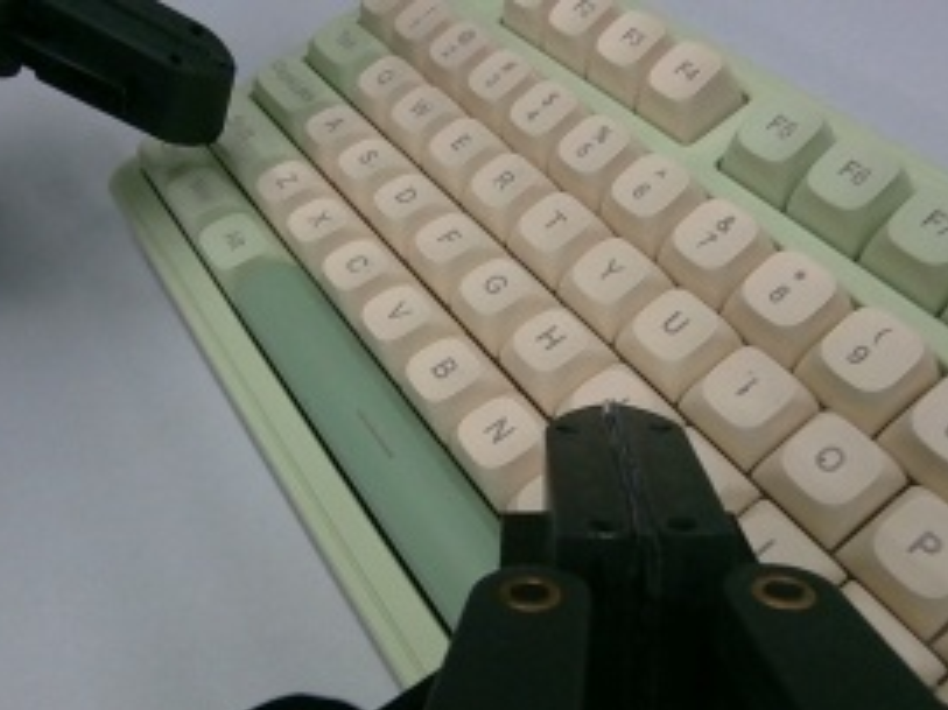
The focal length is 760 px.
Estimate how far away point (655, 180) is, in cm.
15.7
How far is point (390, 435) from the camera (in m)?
0.144
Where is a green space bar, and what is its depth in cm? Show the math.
Position in the image: (435, 519)
Edge pixels: (334, 458), (408, 405)
Size in pixels = √((408 - 334)² + (458 - 405)²) = 91 px
Real size ≈ 1.7 cm
Distance from the camera = focal length × real size / size in pixels = 760 × 1.7 / 91 = 14.2 cm
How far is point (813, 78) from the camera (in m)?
0.218
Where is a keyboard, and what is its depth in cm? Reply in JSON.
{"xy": [519, 218], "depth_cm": 16.9}
